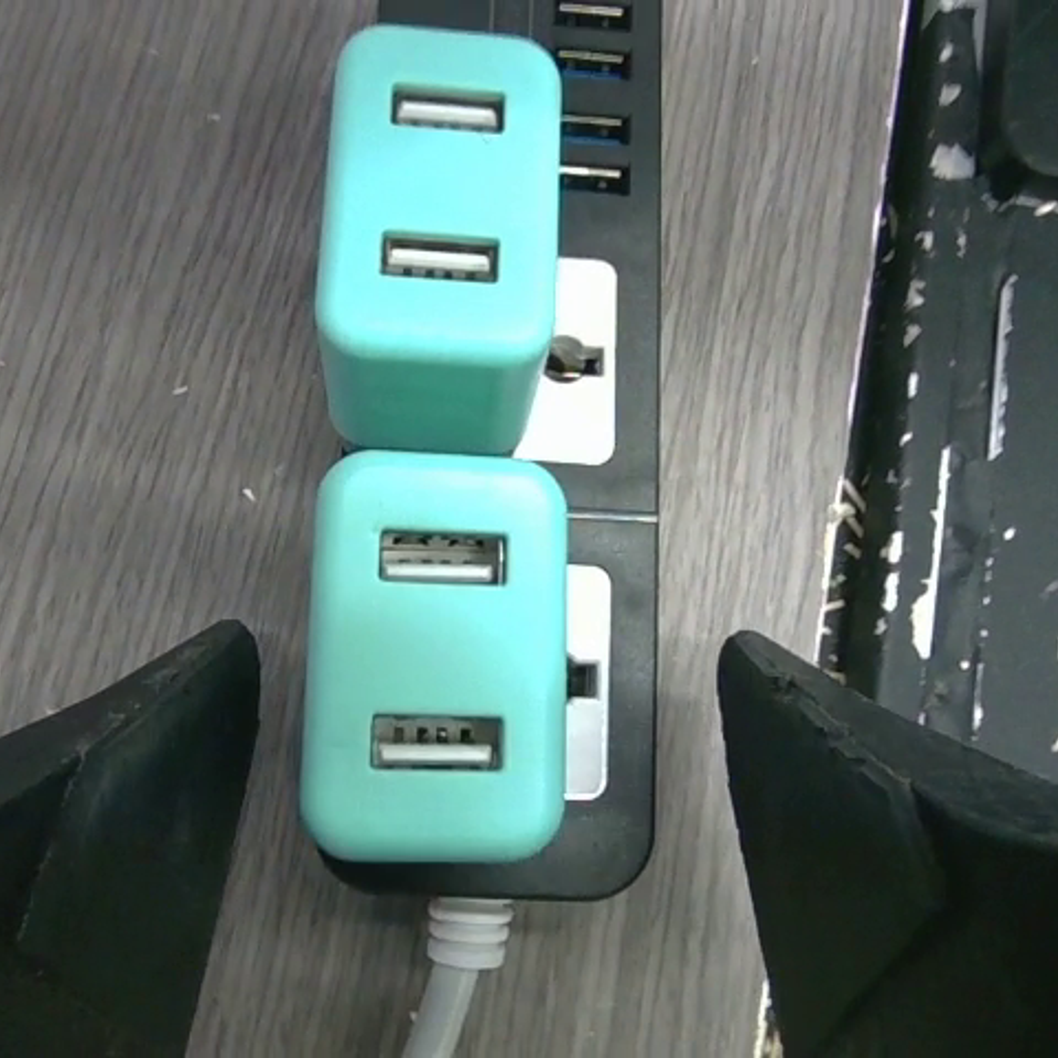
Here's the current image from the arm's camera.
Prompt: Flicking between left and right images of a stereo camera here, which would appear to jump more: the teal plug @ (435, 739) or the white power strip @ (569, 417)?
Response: The teal plug.

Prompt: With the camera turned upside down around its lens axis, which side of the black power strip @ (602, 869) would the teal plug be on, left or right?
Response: Right.

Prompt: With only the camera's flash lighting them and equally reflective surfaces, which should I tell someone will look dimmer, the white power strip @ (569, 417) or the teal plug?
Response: The white power strip.

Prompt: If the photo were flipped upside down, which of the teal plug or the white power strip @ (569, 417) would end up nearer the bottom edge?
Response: The white power strip.

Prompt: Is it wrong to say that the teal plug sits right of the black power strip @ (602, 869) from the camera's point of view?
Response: Yes.

